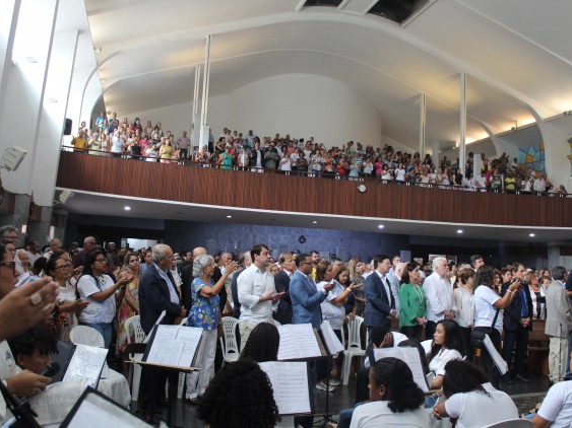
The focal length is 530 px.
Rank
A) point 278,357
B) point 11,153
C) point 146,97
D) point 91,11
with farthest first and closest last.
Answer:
point 146,97 → point 91,11 → point 11,153 → point 278,357

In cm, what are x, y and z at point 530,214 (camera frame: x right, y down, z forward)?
(762, 2, 1629)

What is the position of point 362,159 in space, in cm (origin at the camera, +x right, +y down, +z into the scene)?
(248, -177, 1706)

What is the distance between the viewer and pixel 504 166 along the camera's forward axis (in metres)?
17.9

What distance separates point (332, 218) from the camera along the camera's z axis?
616 inches

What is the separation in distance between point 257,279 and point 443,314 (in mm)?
2796

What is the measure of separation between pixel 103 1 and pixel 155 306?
9.26 m

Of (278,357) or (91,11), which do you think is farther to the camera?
(91,11)

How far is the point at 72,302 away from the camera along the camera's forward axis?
14.3 ft

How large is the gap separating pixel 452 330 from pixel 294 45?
1648cm

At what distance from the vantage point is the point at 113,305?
523cm

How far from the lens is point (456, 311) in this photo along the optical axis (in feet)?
23.4

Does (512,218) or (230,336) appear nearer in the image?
(230,336)

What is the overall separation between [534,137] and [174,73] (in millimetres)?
13661

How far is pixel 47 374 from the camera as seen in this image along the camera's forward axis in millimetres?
2643

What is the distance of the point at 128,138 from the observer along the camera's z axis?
1482 centimetres

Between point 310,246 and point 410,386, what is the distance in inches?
669

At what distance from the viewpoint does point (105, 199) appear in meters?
14.1

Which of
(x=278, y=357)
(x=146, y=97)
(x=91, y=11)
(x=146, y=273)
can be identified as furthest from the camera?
(x=146, y=97)

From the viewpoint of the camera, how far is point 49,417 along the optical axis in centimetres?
227

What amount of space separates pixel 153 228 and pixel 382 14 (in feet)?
36.0

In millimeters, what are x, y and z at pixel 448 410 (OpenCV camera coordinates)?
(936, 1132, 3017)

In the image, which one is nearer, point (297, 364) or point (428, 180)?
point (297, 364)
